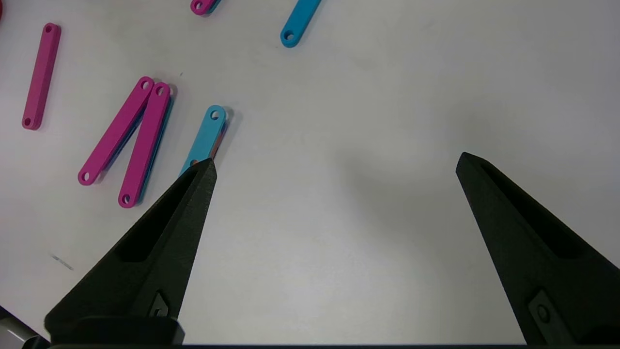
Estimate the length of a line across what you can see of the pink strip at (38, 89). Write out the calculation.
Real size ≈ 12.7 cm
Endpoints: (29, 129), (53, 23)
Apparent size = √((53 − 29)² + (129 − 23)²) = 109 px
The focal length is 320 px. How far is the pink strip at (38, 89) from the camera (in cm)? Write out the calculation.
Depth = focal length × real size ÷ apparent size = 320 × 12.7 ÷ 109 = 37.3 cm
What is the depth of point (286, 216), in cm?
27.9
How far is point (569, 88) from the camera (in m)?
0.246
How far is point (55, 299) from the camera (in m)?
0.323
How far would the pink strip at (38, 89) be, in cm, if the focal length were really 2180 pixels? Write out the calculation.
Depth = focal length × real size ÷ apparent size = 2180 × 12.7 ÷ 109 = 254.0 cm
